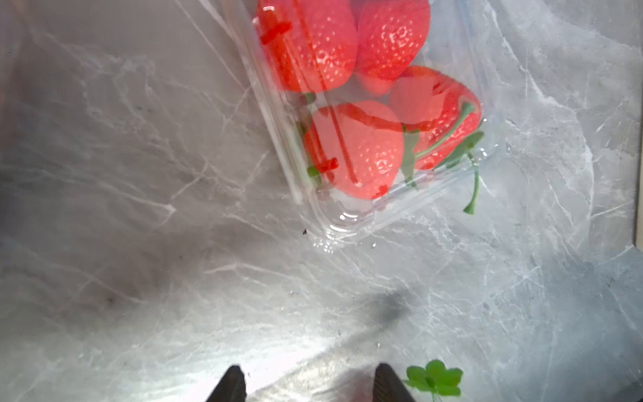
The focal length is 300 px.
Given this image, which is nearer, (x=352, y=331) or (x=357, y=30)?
(x=357, y=30)

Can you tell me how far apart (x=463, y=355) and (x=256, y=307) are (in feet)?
0.460

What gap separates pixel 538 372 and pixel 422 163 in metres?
0.204

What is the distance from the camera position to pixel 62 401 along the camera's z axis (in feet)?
0.356

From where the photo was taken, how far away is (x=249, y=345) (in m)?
0.137

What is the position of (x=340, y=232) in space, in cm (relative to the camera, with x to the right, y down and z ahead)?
(0.9, 1.5, 15.4)

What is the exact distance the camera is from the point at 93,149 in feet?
0.362

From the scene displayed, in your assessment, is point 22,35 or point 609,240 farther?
point 609,240

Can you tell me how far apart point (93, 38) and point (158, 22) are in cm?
2.3

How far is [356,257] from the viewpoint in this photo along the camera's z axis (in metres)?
0.158

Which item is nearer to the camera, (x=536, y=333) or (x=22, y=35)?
(x=22, y=35)

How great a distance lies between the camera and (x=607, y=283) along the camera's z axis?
0.259 m

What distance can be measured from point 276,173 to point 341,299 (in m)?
0.068

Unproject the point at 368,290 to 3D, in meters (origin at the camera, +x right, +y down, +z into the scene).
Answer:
(0.025, 0.045, 0.162)

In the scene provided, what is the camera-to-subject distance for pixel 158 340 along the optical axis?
12.1 centimetres

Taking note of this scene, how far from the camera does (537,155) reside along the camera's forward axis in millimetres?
215

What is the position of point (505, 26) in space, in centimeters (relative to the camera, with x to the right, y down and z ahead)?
(11.5, -10.2, 19.7)

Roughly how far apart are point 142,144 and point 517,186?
220 millimetres

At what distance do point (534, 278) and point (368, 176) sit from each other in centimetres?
17.9

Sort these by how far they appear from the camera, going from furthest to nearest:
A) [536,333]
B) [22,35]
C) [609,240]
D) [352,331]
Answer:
[609,240], [536,333], [352,331], [22,35]

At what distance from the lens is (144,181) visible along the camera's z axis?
0.385 ft

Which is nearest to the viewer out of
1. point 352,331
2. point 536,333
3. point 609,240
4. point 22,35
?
point 22,35

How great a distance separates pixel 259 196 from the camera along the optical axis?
136mm
